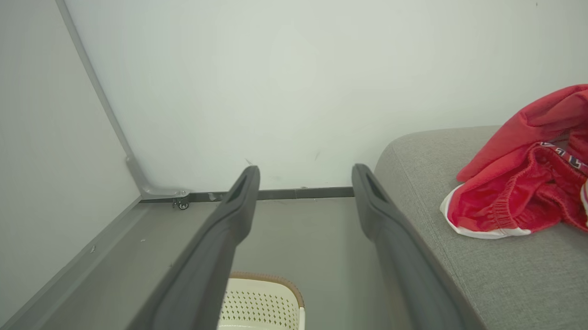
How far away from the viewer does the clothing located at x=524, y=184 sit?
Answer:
Approx. 0.249 m
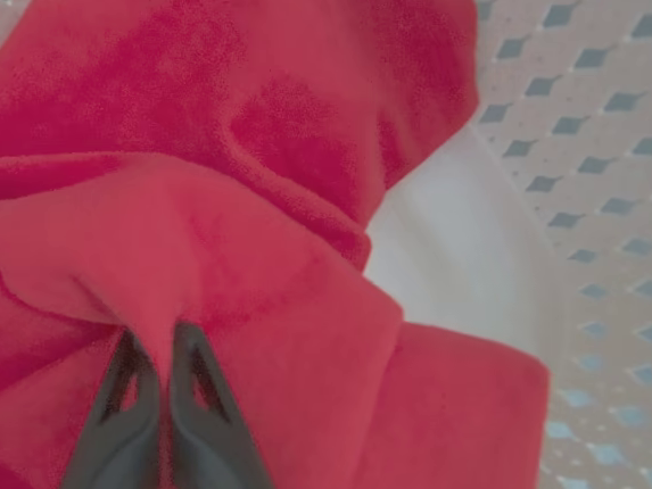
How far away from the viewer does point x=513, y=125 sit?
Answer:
Approx. 0.168 m
